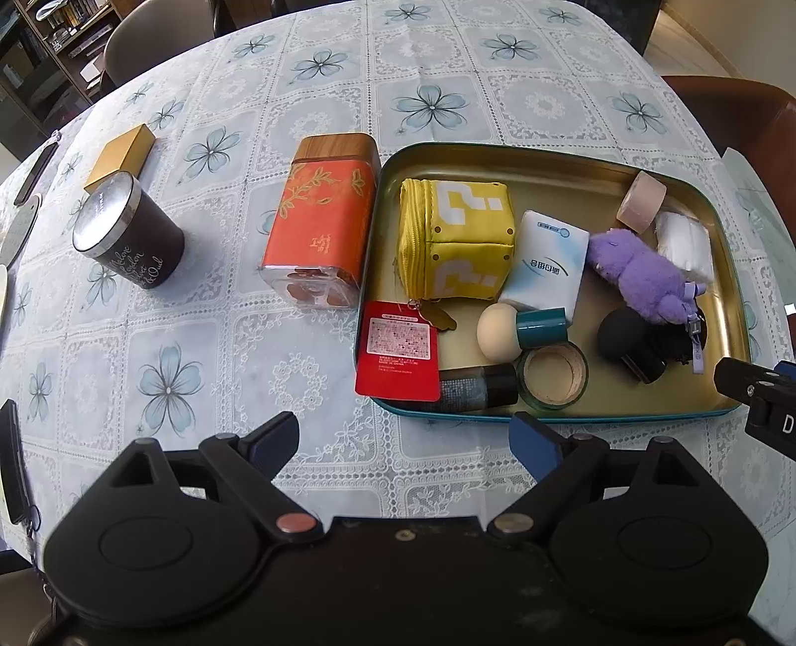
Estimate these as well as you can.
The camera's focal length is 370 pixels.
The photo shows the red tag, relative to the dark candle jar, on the right.
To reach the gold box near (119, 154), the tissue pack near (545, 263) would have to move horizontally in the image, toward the left.
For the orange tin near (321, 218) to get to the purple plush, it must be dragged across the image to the right.
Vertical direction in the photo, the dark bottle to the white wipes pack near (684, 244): up.
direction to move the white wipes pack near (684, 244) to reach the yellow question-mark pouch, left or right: left
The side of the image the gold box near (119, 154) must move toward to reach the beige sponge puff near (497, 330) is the right.
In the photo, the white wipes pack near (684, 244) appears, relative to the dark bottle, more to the right.
